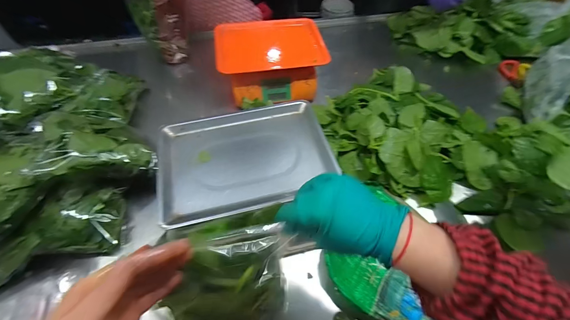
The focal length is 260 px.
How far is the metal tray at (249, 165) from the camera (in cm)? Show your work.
Edge pixels: (156, 187), (330, 147)
Physical size ~ 36.5 cm
Size in the image = sqrt((330 - 156)**2 + (187 - 147)**2) = 179 px
Distance from the camera = focal length * physical size / size in the image = 260 * 36.5 / 179 = 53.0 cm
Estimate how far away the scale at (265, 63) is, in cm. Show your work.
Edge pixels: (215, 61), (330, 61)
Physical size ~ 32.8 cm
Size in the image = 330 - 215 = 115 px
Distance from the camera = focal length * physical size / size in the image = 260 * 32.8 / 115 = 74.2 cm
